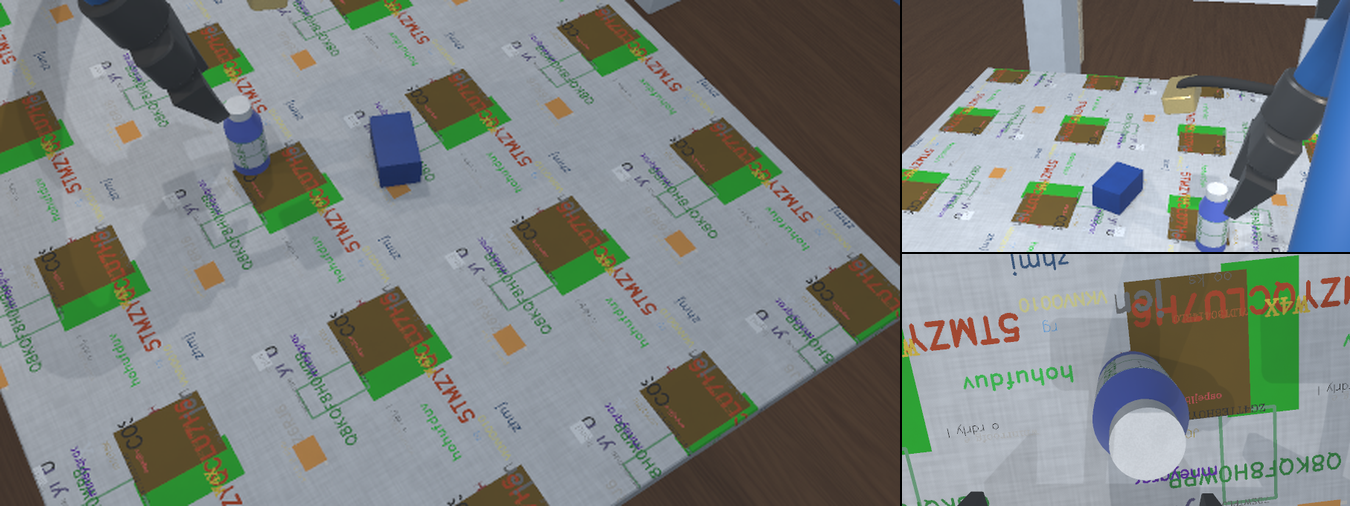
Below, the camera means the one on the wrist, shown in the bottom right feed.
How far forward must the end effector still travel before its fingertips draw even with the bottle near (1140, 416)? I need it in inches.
0.7 inches
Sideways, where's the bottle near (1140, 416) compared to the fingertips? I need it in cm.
right by 1.8 centimetres
